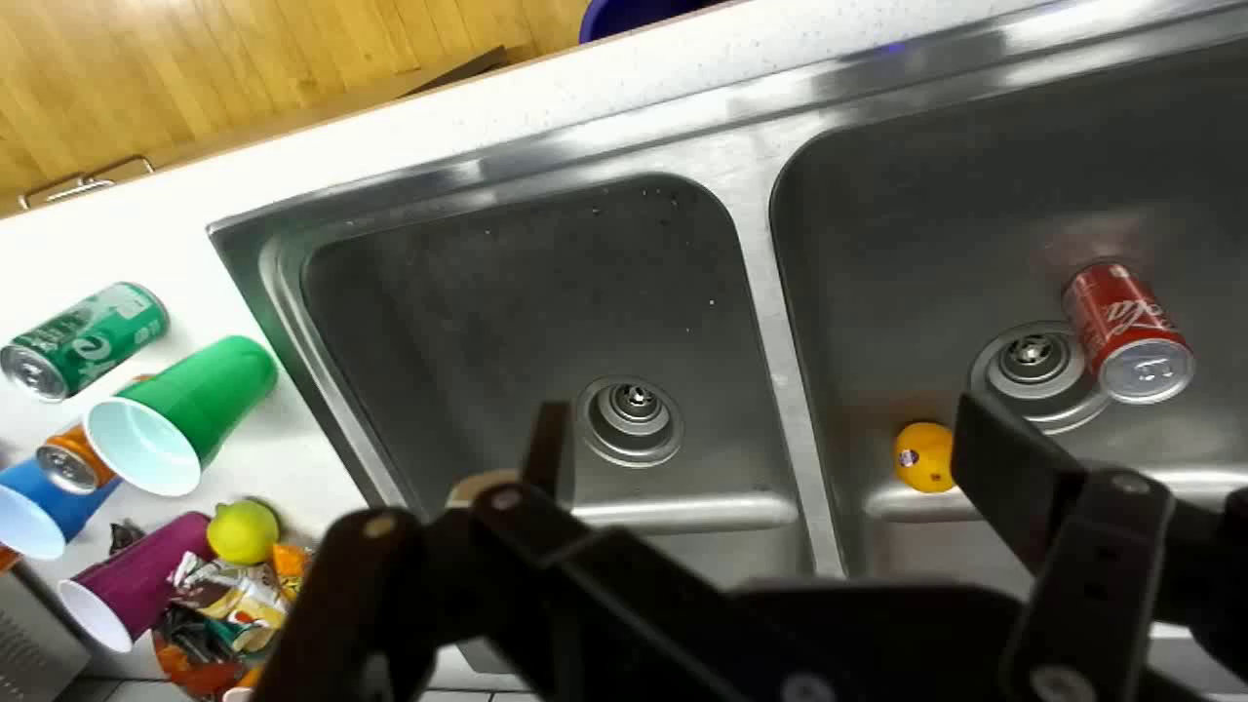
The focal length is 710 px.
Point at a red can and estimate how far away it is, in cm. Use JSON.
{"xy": [1126, 327], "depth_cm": 47.8}
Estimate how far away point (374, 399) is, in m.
0.64
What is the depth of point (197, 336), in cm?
61.5
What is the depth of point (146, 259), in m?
0.58
